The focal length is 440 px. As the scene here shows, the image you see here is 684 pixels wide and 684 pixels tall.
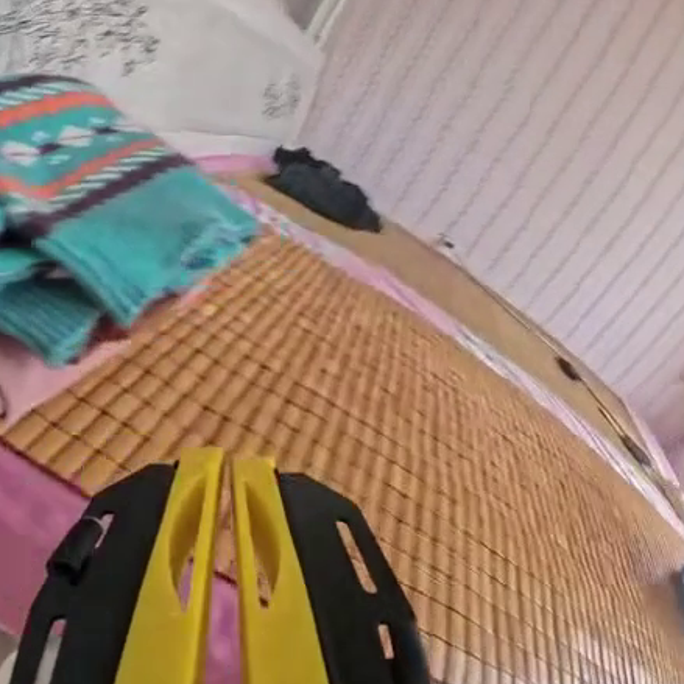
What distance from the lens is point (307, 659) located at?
2.32 inches

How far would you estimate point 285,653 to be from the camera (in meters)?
0.059

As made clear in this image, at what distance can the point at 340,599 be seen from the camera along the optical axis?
0.237 ft

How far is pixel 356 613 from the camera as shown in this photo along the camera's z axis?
2.75 inches

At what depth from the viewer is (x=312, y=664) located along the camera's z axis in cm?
5.8

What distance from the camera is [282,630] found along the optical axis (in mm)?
63

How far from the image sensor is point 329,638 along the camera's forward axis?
6.4cm

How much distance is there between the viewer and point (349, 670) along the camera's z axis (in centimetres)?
5.8
